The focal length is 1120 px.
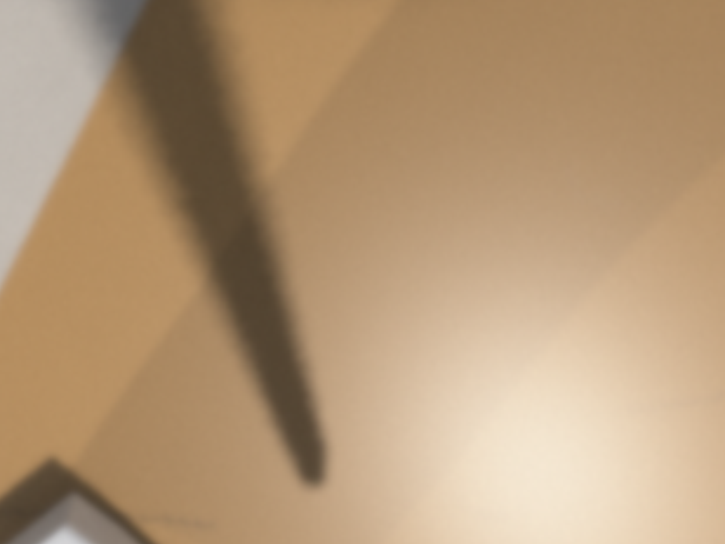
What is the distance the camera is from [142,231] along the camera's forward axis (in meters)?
0.105

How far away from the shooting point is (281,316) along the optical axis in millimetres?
110

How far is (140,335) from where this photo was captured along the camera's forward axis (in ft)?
0.359

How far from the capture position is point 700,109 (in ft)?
0.343

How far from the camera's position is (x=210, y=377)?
112mm

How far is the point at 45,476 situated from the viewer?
0.115 metres
